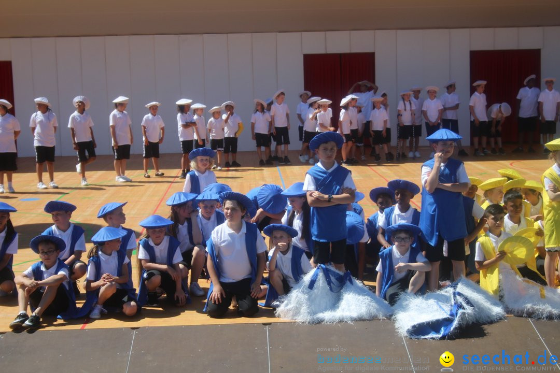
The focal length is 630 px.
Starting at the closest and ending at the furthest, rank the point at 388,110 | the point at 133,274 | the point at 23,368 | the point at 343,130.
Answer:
the point at 23,368
the point at 133,274
the point at 343,130
the point at 388,110

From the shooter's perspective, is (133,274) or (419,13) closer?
(133,274)

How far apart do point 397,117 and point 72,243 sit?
36.3 ft

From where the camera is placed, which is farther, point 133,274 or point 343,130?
point 343,130

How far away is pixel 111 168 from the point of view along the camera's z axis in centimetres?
1448

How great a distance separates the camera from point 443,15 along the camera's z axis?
55.1ft

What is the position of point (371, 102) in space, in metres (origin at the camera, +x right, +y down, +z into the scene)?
(2.23, -2.05, 15.47)

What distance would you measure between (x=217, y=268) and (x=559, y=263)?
3.16 metres

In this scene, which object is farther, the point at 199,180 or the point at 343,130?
the point at 343,130

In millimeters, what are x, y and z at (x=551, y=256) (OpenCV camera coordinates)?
(2477, 641, 5766)

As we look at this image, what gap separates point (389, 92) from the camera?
1762 centimetres

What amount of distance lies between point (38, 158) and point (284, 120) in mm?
5473

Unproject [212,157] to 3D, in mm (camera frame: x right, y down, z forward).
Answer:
(-848, -367, 7922)

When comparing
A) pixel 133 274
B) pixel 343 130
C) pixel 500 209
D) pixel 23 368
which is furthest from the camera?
pixel 343 130

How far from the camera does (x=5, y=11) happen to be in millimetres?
15703

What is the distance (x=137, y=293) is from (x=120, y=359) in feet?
3.59

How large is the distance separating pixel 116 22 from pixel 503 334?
1408 cm

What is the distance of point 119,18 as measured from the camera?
1636 cm

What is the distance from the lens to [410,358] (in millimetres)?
4734

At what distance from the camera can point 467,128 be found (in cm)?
1789

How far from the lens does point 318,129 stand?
13688 mm

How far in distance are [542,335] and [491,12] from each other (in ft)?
44.7

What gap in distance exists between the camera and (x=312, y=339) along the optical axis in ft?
16.5
